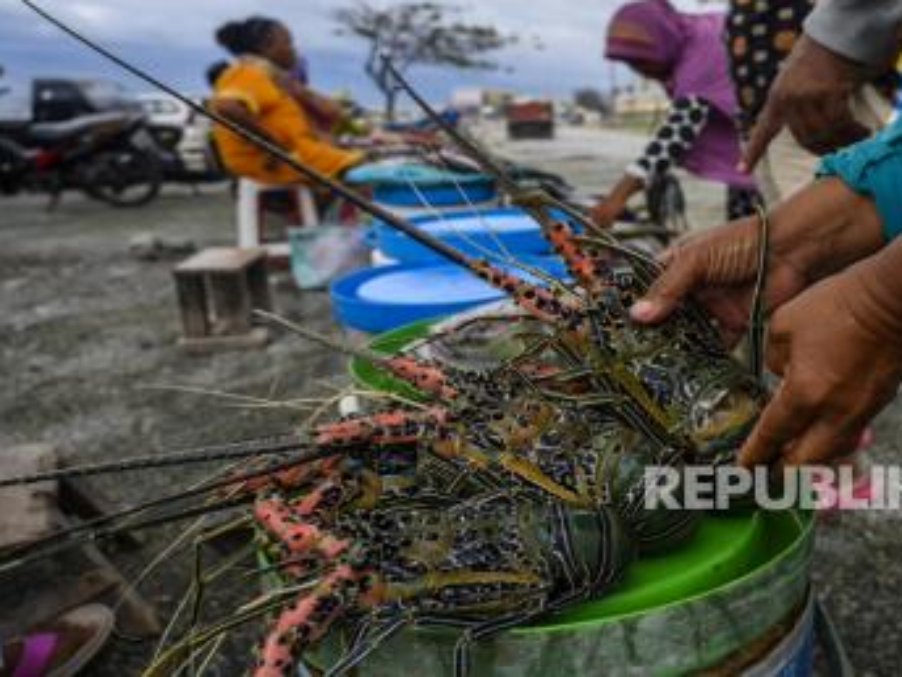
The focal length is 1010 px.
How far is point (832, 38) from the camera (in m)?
1.798
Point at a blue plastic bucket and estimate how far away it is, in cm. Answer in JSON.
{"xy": [418, 292], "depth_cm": 205.2}
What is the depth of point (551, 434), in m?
1.300
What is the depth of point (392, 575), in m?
1.153
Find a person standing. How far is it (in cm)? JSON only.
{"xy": [688, 95], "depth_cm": 289.0}
